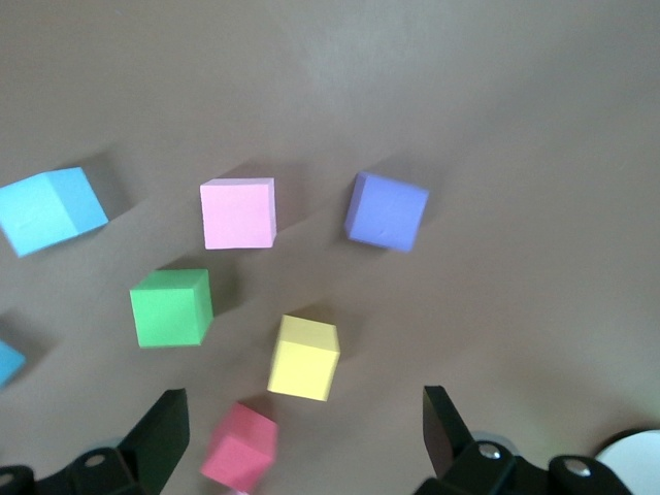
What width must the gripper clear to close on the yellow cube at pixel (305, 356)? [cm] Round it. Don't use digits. Six centimetres
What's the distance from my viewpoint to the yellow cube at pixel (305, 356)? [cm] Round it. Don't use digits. Forty centimetres
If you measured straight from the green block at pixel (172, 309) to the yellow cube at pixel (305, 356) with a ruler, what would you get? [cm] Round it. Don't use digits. Fourteen centimetres
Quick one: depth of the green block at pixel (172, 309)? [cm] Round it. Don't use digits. Thirty-eight centimetres
